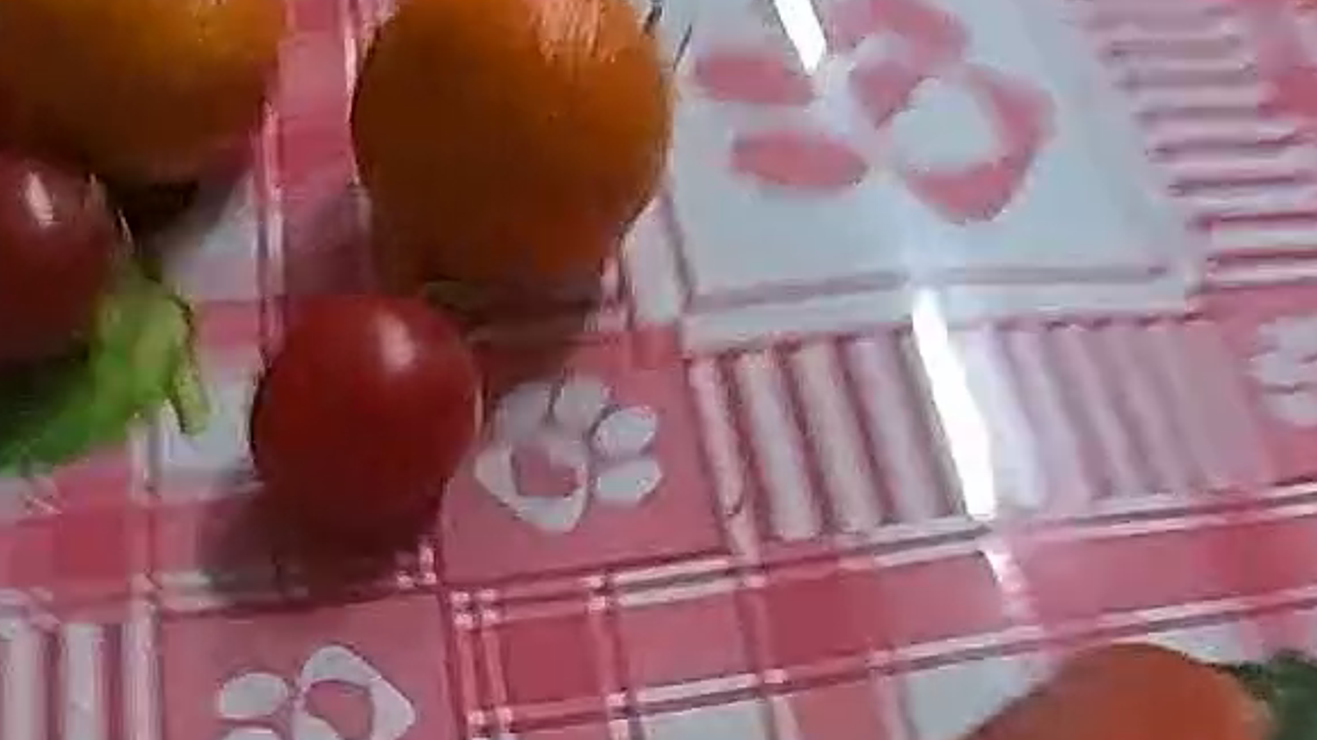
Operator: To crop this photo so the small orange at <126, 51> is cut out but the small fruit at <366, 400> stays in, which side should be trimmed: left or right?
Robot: Left
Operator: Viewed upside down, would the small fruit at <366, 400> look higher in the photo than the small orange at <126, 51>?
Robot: Yes
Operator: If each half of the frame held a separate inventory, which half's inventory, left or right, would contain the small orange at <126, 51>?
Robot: Left
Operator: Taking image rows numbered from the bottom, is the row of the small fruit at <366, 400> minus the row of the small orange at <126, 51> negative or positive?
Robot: Negative
